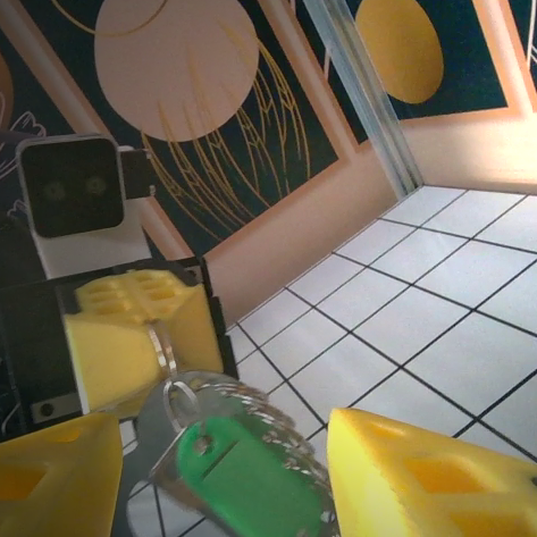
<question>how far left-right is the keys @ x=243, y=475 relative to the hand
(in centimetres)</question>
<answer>0.6 cm right</answer>
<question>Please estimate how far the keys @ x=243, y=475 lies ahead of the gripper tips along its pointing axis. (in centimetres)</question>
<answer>Roughly 1.4 cm</answer>
